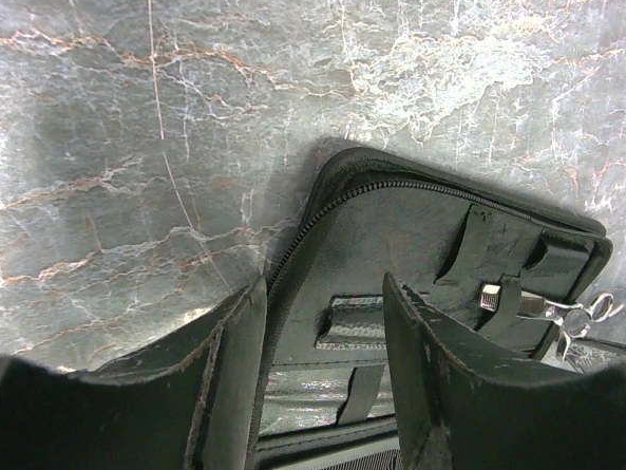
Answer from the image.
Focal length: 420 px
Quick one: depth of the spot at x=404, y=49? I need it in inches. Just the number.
5.7

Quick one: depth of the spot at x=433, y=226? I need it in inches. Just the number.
6.6

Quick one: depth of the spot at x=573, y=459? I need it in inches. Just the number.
1.5

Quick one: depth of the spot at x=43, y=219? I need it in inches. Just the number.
4.4

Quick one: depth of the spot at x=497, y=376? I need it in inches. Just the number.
2.4

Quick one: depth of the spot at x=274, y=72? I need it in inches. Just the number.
4.9

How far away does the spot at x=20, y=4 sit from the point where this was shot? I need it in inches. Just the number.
3.7

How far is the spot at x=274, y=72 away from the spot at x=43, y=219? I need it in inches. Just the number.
3.0

